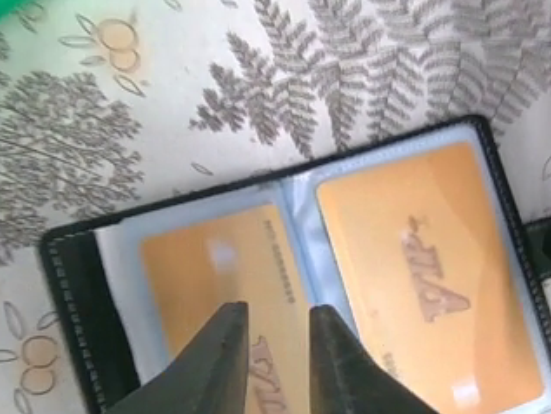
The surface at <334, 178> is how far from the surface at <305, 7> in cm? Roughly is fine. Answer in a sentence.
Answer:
The straight-line distance between the surface at <305, 7> and the surface at <334, 178> is 6 cm.
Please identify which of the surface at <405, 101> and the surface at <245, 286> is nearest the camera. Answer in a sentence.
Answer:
Looking at the surface at <405, 101> and the surface at <245, 286>, the camera sits closer to the surface at <245, 286>.
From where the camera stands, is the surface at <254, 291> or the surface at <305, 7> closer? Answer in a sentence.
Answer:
Of the surface at <254, 291> and the surface at <305, 7>, nearest the camera position is the surface at <254, 291>.
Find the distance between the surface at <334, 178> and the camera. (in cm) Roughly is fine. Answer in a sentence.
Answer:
In camera coordinates, the surface at <334, 178> has a depth of 23 cm.
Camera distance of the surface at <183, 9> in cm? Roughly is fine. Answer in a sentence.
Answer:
The image puts the surface at <183, 9> at a depth of 24 cm.
